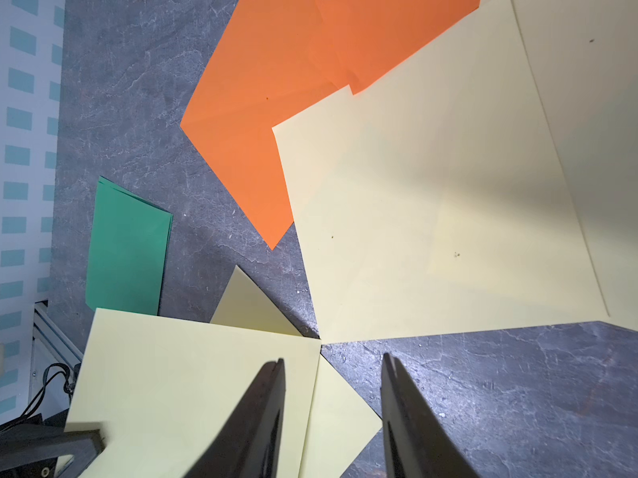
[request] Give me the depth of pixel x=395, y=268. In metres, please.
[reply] 0.203
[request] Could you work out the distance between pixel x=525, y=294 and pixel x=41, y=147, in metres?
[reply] 0.767
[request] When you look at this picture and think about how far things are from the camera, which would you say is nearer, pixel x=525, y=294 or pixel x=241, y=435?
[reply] pixel x=241, y=435
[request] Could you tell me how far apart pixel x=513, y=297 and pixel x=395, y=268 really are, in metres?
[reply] 0.076
